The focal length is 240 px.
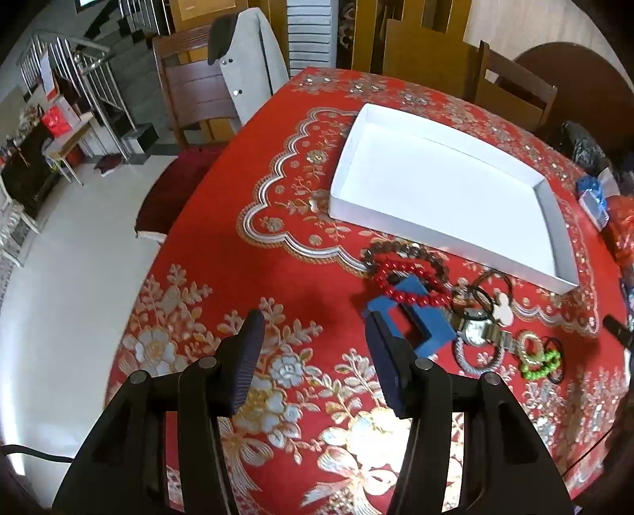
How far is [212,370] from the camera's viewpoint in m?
0.07

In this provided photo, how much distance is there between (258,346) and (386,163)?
26.3 centimetres

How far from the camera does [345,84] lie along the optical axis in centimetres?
40.3

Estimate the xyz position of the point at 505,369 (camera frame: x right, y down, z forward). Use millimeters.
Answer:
(189, 108, 167)

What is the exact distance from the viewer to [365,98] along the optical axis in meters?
0.37

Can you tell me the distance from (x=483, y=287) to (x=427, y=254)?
0.239ft

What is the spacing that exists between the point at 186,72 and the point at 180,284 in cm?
82.5

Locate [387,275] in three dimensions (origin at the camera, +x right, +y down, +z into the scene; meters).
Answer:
(0.063, 0.014, 0.203)

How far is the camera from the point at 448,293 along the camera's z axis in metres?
0.20

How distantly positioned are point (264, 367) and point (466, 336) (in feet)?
0.57

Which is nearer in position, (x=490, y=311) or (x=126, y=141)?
(x=490, y=311)

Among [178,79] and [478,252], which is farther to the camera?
[178,79]

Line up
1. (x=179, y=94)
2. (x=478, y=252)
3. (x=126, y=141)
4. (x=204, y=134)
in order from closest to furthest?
(x=478, y=252), (x=179, y=94), (x=204, y=134), (x=126, y=141)

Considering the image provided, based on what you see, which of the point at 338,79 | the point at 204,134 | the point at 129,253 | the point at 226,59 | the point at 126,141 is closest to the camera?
the point at 338,79

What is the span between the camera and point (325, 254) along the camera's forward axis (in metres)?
0.22

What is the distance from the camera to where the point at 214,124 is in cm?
111.2

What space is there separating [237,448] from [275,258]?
0.564ft

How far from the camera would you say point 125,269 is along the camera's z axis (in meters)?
1.04

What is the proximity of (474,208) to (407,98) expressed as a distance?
29.5 centimetres

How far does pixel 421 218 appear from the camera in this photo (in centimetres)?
23.9

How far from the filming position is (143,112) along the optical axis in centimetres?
140.4

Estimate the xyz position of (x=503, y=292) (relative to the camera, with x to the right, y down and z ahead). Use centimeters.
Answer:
(20.5, 3.6, 20.4)
